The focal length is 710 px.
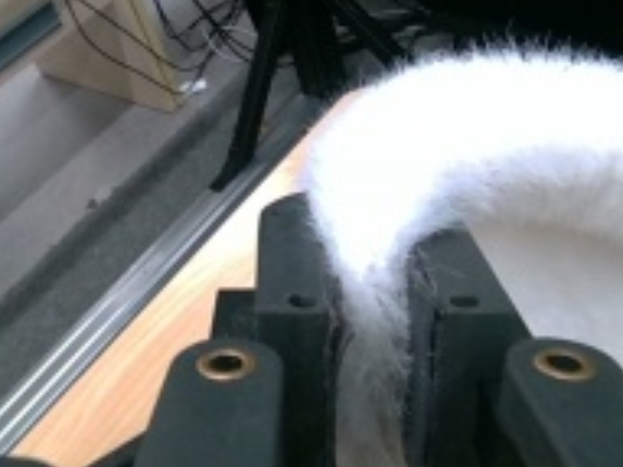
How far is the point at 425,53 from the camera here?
1.662 m

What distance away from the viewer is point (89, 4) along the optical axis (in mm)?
1444

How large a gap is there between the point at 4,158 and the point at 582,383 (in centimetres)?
185.1

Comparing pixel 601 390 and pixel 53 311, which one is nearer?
pixel 601 390

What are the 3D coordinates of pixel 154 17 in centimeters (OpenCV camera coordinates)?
(-36.3, -49.8, 160.1)

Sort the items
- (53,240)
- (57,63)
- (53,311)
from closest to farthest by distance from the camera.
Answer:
(53,311), (53,240), (57,63)

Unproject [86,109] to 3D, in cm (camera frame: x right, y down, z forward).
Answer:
(-58.1, -32.0, 178.5)

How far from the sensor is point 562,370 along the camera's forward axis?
0.237 feet

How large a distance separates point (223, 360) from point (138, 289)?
1.300 m

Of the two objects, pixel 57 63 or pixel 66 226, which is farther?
pixel 57 63

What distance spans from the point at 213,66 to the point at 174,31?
0.268 meters

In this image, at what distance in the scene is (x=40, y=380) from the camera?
122.6 centimetres

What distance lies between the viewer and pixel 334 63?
5.146ft

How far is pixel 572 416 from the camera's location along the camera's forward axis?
0.064m

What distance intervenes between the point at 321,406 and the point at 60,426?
41.4 cm

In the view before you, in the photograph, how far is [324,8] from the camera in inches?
57.80

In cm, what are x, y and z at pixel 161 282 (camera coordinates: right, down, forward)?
(-28.6, 9.2, 133.4)

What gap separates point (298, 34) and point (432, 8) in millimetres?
324

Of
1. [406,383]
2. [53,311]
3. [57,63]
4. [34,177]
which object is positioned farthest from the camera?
[57,63]

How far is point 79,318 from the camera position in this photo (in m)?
1.323

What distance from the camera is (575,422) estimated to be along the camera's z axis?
63mm
